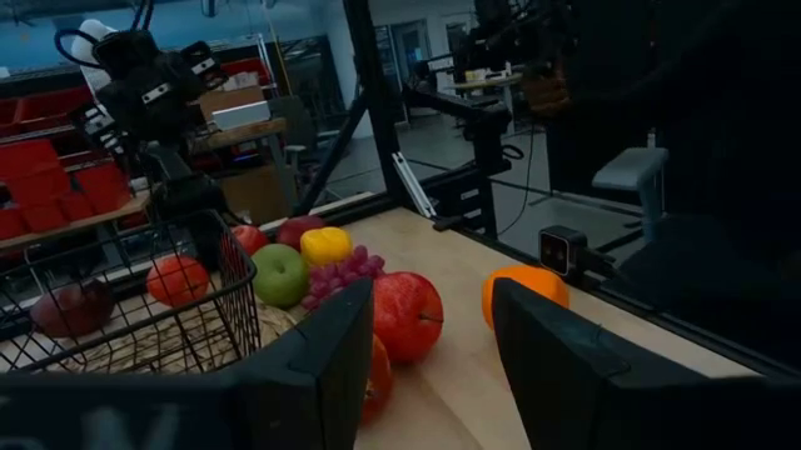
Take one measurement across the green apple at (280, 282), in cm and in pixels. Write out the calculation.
Physical span ≈ 8.2 cm
Edges: (280, 244), (280, 308)
Span in the image = 308 - 244 = 64 px
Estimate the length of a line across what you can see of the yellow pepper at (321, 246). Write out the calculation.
Physical span ≈ 6.6 cm
Edges: (302, 250), (350, 241)
Span in the image = √((350 - 302)² + (250 - 241)²) = 49 px
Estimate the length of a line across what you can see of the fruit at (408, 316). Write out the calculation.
Physical span ≈ 8.0 cm
Edges: (407, 272), (410, 361)
Span in the image = √((410 - 407)² + (361 - 272)²) = 89 px
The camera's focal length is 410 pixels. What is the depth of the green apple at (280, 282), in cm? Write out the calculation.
Distance = focal length × physical span / span in the image = 410 × 8.2 / 64 = 52.5 cm
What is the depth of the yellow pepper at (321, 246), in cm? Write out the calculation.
Distance = focal length × physical span / span in the image = 410 × 6.6 / 49 = 55.2 cm
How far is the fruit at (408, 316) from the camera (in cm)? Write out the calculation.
Distance = focal length × physical span / span in the image = 410 × 8.0 / 89 = 36.9 cm
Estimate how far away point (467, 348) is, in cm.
39.7
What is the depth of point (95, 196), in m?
2.069
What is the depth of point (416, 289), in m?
0.372
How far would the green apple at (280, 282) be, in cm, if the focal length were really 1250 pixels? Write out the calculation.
Distance = focal length × physical span / span in the image = 1250 × 8.2 / 64 = 160.2 cm
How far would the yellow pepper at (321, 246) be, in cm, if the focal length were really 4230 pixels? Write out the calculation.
Distance = focal length × physical span / span in the image = 4230 × 6.6 / 49 = 569.8 cm
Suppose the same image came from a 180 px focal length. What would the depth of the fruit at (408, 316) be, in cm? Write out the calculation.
Distance = focal length × physical span / span in the image = 180 × 8.0 / 89 = 16.2 cm
